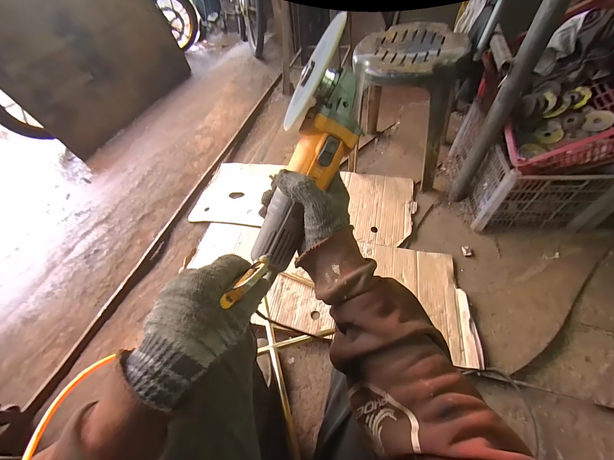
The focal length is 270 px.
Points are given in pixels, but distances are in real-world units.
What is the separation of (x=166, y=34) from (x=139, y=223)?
1.503 m

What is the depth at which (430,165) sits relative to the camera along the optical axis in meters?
0.909

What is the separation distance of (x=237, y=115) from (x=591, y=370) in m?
1.650

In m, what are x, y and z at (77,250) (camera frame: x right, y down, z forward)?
(-0.857, 0.076, 1.012)

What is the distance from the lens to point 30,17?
1.271m

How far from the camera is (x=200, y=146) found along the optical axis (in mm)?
1307

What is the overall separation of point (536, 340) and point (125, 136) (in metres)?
2.102

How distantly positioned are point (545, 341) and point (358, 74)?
86.0 centimetres

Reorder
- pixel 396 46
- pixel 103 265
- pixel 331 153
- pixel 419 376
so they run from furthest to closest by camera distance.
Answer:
1. pixel 103 265
2. pixel 396 46
3. pixel 331 153
4. pixel 419 376

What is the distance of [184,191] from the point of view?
3.795 feet

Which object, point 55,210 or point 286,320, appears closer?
point 286,320

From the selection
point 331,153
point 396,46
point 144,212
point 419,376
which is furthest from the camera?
point 144,212

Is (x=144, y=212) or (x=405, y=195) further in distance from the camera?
(x=144, y=212)

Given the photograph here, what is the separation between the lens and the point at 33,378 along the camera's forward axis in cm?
74.2

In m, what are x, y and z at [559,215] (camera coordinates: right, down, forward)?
(0.741, -0.042, 0.795)

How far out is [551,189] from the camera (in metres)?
0.730

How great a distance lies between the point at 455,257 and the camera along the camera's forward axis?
0.838m

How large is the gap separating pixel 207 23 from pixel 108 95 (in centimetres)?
115.9

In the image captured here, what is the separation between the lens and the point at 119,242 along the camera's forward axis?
1.010 meters

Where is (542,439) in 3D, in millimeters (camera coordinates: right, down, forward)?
(500, 446, 574)

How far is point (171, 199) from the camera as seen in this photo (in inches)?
44.49

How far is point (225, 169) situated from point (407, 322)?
1062 mm

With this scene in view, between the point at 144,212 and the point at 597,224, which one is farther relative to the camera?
the point at 144,212
